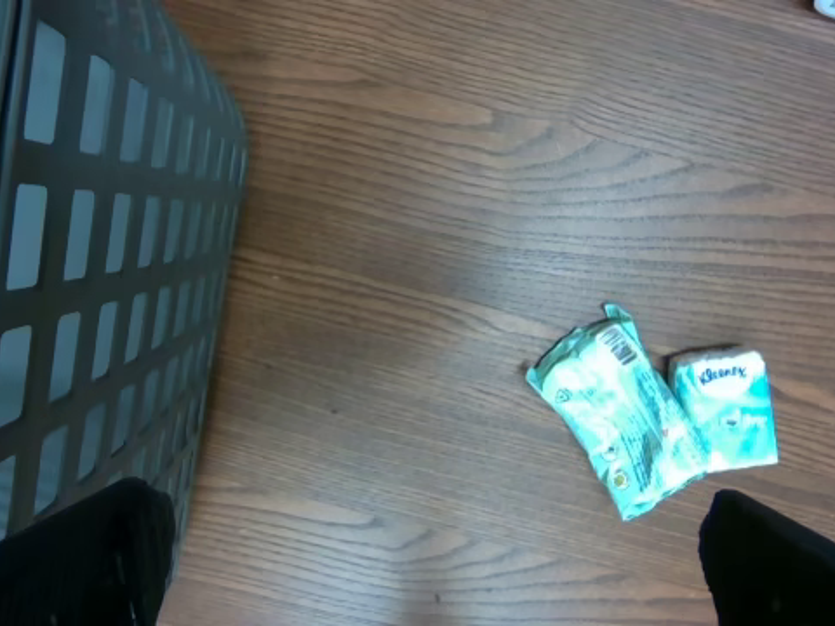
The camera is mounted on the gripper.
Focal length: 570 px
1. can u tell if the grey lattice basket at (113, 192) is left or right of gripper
left
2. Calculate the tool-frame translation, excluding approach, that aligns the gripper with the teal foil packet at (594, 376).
4.0 in to the right; 4.7 in down
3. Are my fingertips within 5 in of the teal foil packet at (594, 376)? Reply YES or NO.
NO
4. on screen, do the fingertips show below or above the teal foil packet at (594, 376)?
below
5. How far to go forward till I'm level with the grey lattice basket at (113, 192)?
about 4.0 in
